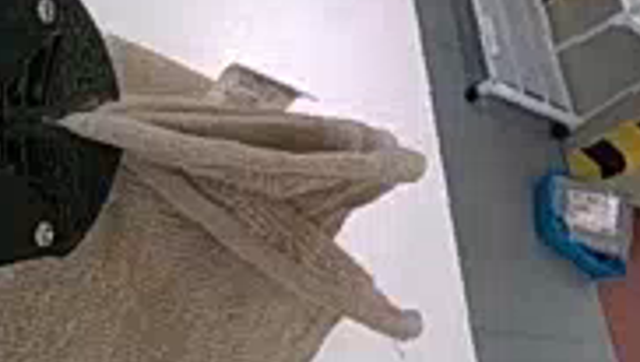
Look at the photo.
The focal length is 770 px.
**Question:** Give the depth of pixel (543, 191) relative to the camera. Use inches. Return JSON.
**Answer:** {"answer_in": 80.2}

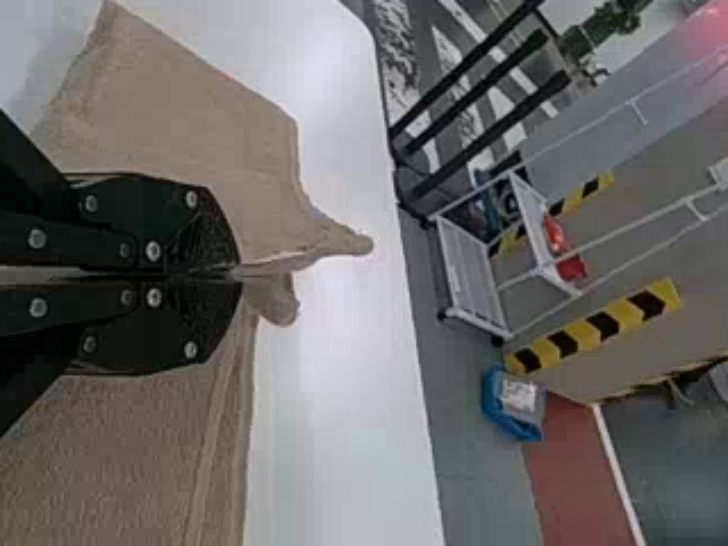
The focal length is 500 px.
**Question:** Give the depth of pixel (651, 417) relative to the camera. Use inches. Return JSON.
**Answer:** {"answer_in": 132.5}

